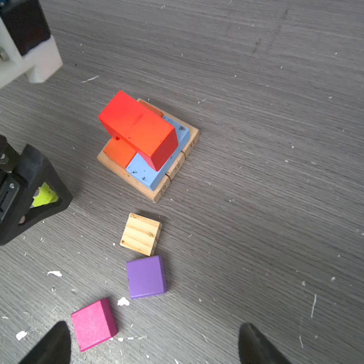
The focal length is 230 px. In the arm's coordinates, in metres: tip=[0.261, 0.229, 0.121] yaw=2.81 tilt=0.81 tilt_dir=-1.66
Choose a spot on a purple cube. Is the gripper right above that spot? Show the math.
Purple cube: pixel (146, 277)
Where the gripper would land: (186, 306)
Gap right in the image ≈ -0.031 m
Gap up in the image ≈ 0.022 m
Image right, in the arm's axes = (cos(yaw), sin(yaw)) = (cos(2.81), sin(2.81)) = (-0.946, 0.326)
Image up, in the arm's axes = (-sin(yaw), cos(yaw)) = (-0.326, -0.946)
Move = gap right × image right + gap up × image up = -0.031 × (-0.946, 0.326) + 0.022 × (-0.326, -0.946) = (0.022, -0.031) m
Target = tip + move = (0.261, 0.229) + (0.022, -0.031) = (0.283, 0.198) m
Distance to move = √(0.022² + (-0.031)²) = 0.038 m
Lined up (within 0.02 m)? 0.038 ≥ 0.02, so no
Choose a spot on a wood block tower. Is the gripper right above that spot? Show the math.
Wood block tower: pixel (146, 144)
Where the gripper would land: (186, 306)
Gap right in the image ≈ -0.017 m
Gap up in the image ≈ 0.111 m
Image right, in the arm's axes = (cos(yaw), sin(yaw)) = (cos(2.81), sin(2.81)) = (-0.946, 0.326)
Image up, in the arm's axes = (-sin(yaw), cos(yaw)) = (-0.326, -0.946)
Move = gap right × image right + gap up × image up = -0.017 × (-0.946, 0.326) + 0.111 × (-0.326, -0.946) = (-0.020, -0.111) m
Target = tip + move = (0.261, 0.229) + (-0.020, -0.111) = (0.241, 0.118) m
Distance to move = √((-0.020)² + (-0.111)²) = 0.113 m
Lined up (within 0.02 m)? 0.113 ≥ 0.02, so no
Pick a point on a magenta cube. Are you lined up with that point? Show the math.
Magenta cube: pixel (93, 324)
Where the gripper would land: (186, 306)
Gap right in the image ≈ -0.076 m
Gap up in the image ≈ -0.013 m
Image right, in the arm's axes = (cos(yaw), sin(yaw)) = (cos(2.81), sin(2.81)) = (-0.946, 0.326)
Image up, in the arm's axes = (-sin(yaw), cos(yaw)) = (-0.326, -0.946)
Move = gap right × image right + gap up × image up = -0.076 × (-0.946, 0.326) + (-0.013) × (-0.326, -0.946) = (0.076, -0.012) m
Target = tip + move = (0.261, 0.229) + (0.076, -0.012) = (0.337, 0.217) m
Distance to move = √(0.076² + (-0.012)²) = 0.077 m
Lined up (within 0.02 m)? 0.077 ≥ 0.02, so no
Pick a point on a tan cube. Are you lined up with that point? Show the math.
Tan cube: pixel (141, 233)
Where the gripper would land: (186, 306)
Gap right in the image ≈ -0.035 m
Gap up in the image ≈ 0.057 m
Image right, in the arm's axes = (cos(yaw), sin(yaw)) = (cos(2.81), sin(2.81)) = (-0.946, 0.326)
Image up, in the arm's axes = (-sin(yaw), cos(yaw)) = (-0.326, -0.946)
Move = gap right × image right + gap up × image up = -0.035 × (-0.946, 0.326) + 0.057 × (-0.326, -0.946) = (0.015, -0.065) m
Target = tip + move = (0.261, 0.229) + (0.015, -0.065) = (0.276, 0.164) m
Distance to move = √(0.015² + (-0.065)²) = 0.067 m
Lined up (within 0.02 m)? 0.067 ≥ 0.02, so no
